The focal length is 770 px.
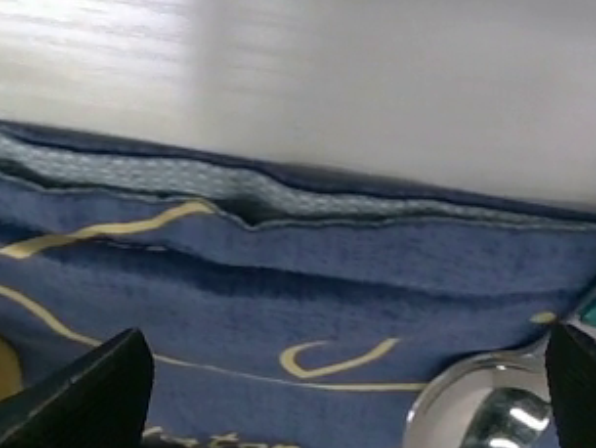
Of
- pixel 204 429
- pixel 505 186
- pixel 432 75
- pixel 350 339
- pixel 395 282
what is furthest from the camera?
pixel 204 429

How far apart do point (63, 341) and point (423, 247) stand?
0.109m

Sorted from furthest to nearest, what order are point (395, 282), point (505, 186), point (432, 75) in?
point (395, 282), point (505, 186), point (432, 75)

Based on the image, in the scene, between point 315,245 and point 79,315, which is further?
point 79,315

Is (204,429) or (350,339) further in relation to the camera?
(204,429)

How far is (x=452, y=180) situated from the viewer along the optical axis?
0.496ft

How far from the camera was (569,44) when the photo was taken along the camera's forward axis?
0.393 feet

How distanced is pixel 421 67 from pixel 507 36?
15 millimetres

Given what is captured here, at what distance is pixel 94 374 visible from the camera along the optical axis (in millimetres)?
119

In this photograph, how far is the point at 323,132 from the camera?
0.472ft

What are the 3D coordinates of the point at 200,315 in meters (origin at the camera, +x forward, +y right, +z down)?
(0.187, -0.023, 0.022)

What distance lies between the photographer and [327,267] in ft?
0.562

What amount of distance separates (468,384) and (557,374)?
0.236 feet

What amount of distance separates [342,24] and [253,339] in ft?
0.323

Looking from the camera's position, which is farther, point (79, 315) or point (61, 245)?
point (79, 315)

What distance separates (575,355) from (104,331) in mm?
125

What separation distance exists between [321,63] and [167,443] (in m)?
0.198

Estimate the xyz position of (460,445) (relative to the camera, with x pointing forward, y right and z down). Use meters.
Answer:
(0.218, 0.047, 0.064)

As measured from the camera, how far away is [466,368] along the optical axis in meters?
0.207

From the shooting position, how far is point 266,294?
0.178 metres

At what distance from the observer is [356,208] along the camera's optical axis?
0.514 ft

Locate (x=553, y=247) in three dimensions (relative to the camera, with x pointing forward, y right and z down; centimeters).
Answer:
(15.8, 5.4, 0.5)

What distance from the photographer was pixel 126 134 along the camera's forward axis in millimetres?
152
